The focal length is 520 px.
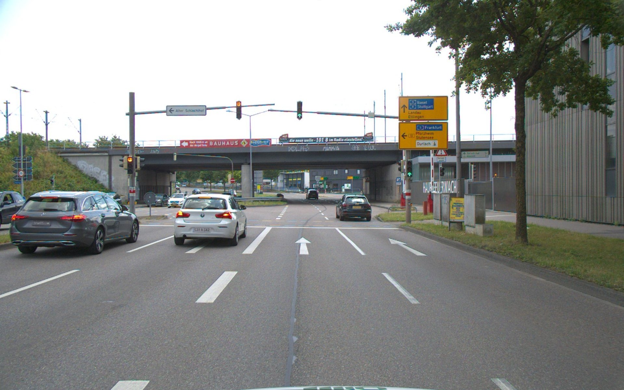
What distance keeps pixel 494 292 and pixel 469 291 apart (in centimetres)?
38

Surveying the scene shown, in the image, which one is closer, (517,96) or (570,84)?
(517,96)

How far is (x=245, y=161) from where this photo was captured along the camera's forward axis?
69.7 metres

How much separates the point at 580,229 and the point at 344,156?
1952 inches

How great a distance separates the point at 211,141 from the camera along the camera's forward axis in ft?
223

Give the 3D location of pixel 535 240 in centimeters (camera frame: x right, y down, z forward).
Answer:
(633, 135, 1523)

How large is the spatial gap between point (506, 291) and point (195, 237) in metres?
8.67

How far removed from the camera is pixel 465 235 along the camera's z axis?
17072mm

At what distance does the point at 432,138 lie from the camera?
26.6m

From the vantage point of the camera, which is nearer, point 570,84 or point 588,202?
point 570,84

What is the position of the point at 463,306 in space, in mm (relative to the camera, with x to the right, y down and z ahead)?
(2010, 1507, 7221)

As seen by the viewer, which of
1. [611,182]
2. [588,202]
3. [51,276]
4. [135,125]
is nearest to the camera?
[51,276]

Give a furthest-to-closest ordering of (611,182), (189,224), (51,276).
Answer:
(611,182) → (189,224) → (51,276)

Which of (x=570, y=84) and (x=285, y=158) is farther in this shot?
(x=285, y=158)

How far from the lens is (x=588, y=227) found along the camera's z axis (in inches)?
800

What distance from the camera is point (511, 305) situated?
289 inches

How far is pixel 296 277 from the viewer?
31.4ft

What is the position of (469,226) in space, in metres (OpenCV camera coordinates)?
(5.47, 1.18, 18.83)

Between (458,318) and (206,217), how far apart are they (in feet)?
30.1

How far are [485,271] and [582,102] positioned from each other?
9429 millimetres

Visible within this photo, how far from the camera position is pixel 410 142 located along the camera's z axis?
87.7 ft

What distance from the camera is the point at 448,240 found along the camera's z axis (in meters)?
16.3

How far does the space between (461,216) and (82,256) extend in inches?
529
